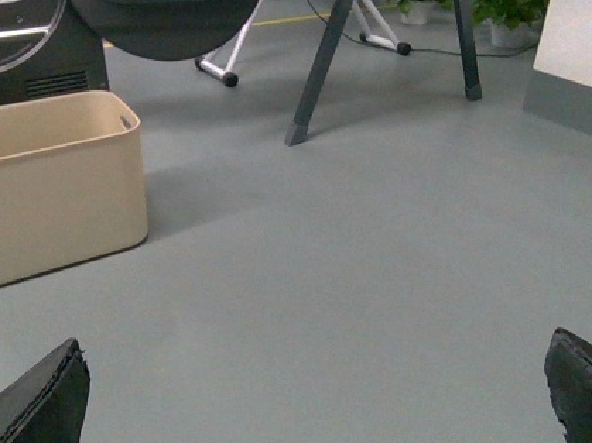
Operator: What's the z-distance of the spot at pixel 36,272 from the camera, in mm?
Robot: ~990 millimeters
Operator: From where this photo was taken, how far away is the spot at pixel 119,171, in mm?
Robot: ~987 millimeters
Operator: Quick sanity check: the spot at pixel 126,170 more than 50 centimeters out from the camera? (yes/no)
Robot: Yes
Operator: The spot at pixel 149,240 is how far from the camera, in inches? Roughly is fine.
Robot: ~43 inches
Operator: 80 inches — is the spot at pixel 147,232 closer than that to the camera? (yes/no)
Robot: Yes
